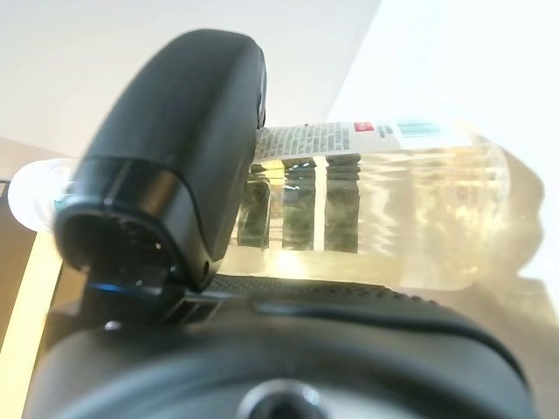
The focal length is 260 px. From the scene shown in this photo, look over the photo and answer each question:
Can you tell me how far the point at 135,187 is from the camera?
0.158 ft

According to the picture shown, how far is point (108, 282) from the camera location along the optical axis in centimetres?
5.7

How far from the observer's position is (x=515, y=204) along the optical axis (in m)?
0.090

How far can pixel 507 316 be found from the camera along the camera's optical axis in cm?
8.9

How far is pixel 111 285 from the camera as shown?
2.24 inches

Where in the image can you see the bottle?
(410,218)

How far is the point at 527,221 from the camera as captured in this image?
88mm

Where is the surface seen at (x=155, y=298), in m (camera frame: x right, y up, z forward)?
(-0.022, -0.019, 0.056)

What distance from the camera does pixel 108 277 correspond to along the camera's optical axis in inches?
2.24

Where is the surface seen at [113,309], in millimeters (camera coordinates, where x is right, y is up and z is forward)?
(-30, -21, 55)

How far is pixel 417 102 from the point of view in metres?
0.153
